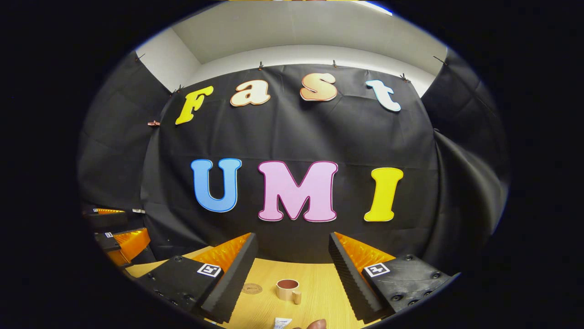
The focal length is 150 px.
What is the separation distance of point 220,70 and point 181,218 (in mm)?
1272

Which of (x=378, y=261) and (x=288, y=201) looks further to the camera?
(x=288, y=201)

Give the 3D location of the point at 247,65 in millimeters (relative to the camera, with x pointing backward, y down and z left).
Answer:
(-805, -881, 336)

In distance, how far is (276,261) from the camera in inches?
26.78

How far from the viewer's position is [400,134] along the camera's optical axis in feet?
1.909

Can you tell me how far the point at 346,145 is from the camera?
623 millimetres

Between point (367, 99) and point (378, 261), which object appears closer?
point (378, 261)

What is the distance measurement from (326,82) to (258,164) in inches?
24.72

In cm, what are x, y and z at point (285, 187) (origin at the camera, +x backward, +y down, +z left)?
(-63.5, 9.3, 3.0)

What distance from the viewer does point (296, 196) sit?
62.8 centimetres

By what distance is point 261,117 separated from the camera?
0.687m

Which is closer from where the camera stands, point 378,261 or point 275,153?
point 378,261

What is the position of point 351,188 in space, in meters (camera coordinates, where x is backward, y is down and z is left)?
(-0.613, 0.099, -0.261)

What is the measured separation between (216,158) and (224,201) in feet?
0.800

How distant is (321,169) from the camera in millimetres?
628

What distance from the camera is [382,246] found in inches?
22.50

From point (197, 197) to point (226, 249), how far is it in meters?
0.729

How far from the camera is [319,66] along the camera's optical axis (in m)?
0.720

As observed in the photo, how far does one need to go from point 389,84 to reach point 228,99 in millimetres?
1028

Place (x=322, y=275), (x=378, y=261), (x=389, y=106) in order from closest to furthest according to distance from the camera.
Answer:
(x=378, y=261) → (x=322, y=275) → (x=389, y=106)

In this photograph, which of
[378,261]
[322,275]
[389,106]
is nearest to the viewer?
[378,261]

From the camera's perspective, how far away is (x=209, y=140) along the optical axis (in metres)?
0.675

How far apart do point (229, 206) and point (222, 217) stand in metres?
0.099
